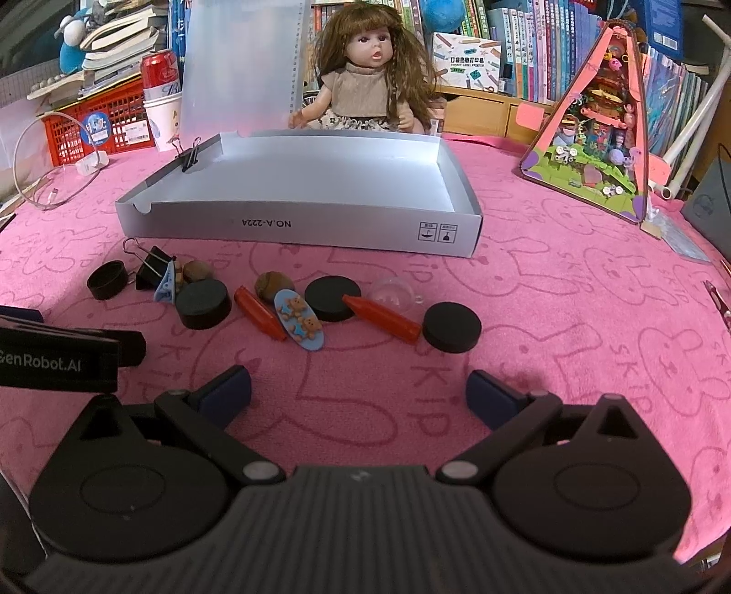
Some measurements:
Is point (495, 45) nearer to the camera than point (406, 230), or the other way round? Answer: Point (406, 230).
Compare point (589, 414) with point (625, 474): which one is closer to the camera? Answer: point (625, 474)
Who is nearer to the camera, point (223, 170) or point (353, 326)? Answer: The nearer one is point (353, 326).
Compute the norm of the vector from point (589, 414) to point (406, 230). [cm] Answer: Around 17.8cm, point to point.
